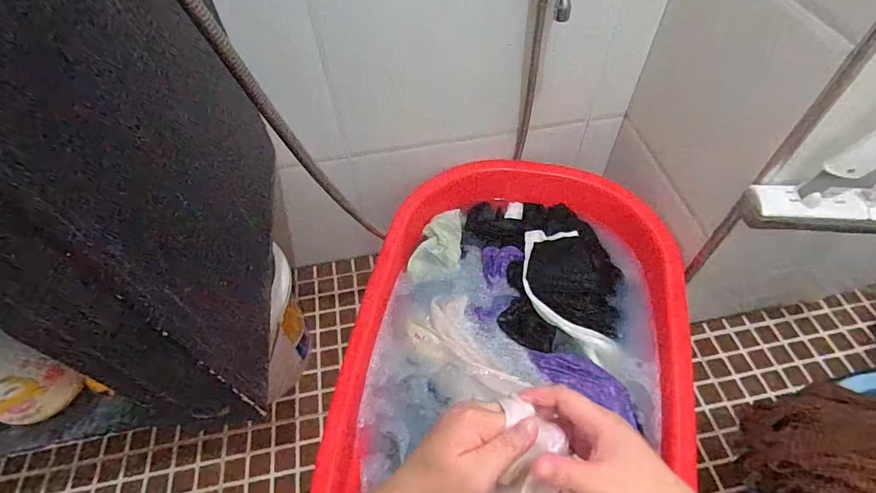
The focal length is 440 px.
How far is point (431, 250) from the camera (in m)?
0.791
